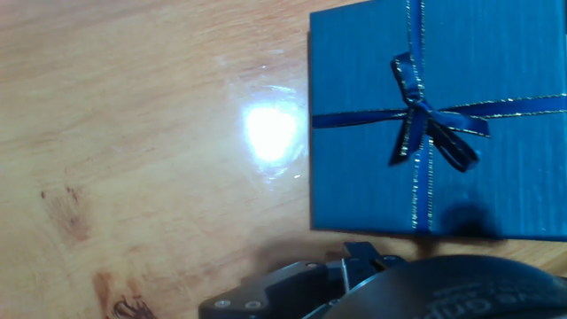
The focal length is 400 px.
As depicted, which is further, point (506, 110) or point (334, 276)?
point (506, 110)

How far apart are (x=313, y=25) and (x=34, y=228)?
0.250 meters

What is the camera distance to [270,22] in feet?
1.016

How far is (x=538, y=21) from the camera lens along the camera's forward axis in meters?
0.220

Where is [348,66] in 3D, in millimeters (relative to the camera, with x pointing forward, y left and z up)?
(268, -40, 63)

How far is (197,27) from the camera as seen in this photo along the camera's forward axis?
1.009ft

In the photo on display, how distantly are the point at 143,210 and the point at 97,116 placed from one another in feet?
0.259

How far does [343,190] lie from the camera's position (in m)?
0.266

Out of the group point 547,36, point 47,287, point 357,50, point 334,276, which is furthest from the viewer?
point 47,287

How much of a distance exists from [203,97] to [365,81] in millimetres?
123

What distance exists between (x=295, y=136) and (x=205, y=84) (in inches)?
3.11

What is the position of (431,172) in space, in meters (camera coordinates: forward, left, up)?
(0.242, -0.086, -0.007)

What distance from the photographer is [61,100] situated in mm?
301

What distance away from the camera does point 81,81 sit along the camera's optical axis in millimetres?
303

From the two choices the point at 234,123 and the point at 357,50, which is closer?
the point at 357,50

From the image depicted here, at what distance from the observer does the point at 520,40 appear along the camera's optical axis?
223 millimetres

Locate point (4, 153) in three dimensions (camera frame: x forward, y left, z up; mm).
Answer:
(297, 211, 6)

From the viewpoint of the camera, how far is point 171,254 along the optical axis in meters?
0.298

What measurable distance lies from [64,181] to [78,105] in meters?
0.057

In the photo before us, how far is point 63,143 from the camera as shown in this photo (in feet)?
0.983

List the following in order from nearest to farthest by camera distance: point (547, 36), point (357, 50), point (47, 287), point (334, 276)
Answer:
point (334, 276) < point (547, 36) < point (357, 50) < point (47, 287)

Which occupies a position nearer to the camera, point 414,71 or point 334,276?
point 334,276

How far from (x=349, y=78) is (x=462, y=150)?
0.278 feet
